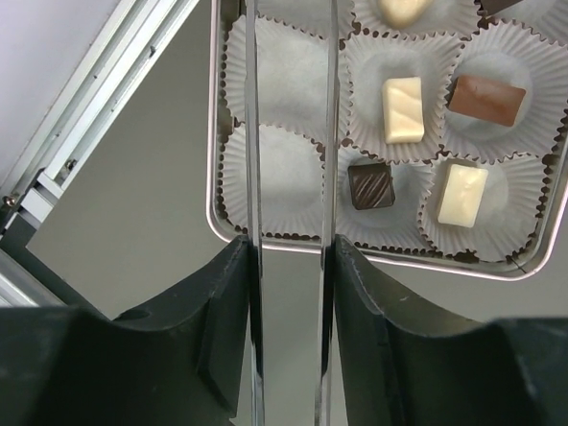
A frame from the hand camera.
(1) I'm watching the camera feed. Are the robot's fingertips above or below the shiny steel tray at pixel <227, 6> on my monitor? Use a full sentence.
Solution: The robot's fingertips appear below the shiny steel tray at pixel <227, 6> in the photo.
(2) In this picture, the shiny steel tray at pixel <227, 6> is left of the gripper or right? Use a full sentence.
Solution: Compared with the jaws, the shiny steel tray is off to the left.
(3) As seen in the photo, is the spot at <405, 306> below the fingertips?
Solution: Yes.
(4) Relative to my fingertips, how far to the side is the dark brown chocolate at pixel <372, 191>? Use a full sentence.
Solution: The side-to-side move that centers the gripper on the dark brown chocolate at pixel <372, 191> is 5.0 centimeters to the right.
